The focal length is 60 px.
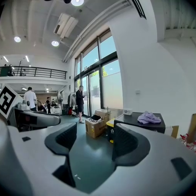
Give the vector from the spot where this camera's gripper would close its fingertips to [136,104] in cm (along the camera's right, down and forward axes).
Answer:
(90.8, 11.1, 108.7)

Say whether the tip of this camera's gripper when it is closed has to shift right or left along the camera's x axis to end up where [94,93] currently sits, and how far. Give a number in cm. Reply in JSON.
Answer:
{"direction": "left", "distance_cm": 17.7}

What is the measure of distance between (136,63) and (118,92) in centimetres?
98.8

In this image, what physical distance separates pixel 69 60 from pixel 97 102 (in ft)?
14.550

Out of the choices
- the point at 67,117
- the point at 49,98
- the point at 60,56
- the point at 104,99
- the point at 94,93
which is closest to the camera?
the point at 104,99

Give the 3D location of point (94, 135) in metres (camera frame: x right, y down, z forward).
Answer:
(-0.100, 1.011, 1.376)

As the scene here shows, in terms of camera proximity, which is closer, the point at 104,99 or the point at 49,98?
the point at 104,99

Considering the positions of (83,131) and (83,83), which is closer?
(83,131)

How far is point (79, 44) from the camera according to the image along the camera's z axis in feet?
9.232

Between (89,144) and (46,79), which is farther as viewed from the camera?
(46,79)

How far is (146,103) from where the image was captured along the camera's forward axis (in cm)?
104.0

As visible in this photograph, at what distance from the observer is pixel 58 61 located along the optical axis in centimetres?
366.7

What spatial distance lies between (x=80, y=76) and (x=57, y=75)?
2124 mm

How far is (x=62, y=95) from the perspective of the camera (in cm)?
433.0

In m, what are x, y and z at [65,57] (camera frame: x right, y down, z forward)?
(-2.618, -3.272, 3.625)

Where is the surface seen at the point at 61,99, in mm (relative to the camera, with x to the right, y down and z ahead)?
(-2752, 118, 3897)

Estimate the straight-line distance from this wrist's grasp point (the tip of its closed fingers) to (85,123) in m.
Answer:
1.766

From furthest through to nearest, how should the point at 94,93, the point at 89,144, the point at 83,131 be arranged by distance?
the point at 94,93, the point at 83,131, the point at 89,144

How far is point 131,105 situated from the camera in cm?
128.5

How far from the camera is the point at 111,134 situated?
1.223m

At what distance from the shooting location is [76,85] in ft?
13.151

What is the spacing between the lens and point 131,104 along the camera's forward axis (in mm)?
1284

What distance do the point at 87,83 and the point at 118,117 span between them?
251.4cm

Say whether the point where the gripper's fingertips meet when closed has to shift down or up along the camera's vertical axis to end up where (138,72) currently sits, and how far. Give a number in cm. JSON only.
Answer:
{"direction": "up", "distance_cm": 63.2}

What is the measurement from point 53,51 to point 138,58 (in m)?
5.622

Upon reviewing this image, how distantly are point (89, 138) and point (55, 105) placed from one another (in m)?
4.503

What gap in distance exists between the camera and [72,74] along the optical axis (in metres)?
3.883
